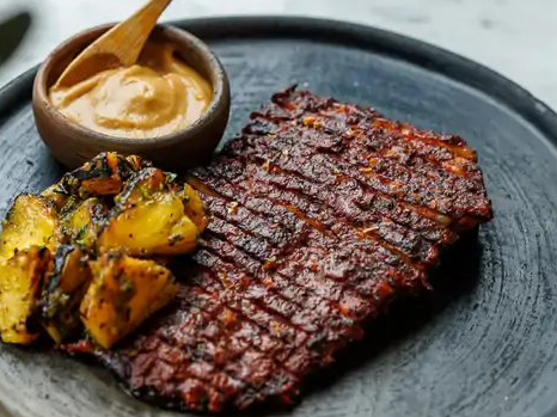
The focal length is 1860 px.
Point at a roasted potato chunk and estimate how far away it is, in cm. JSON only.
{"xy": [153, 218], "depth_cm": 67.8}
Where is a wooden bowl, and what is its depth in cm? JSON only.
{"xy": [155, 147], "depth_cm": 71.2}
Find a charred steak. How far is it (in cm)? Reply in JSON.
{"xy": [299, 250], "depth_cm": 69.1}
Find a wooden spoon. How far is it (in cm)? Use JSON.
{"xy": [150, 13], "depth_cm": 75.9}
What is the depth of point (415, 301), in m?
0.687
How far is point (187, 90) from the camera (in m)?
0.746
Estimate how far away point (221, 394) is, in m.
0.645
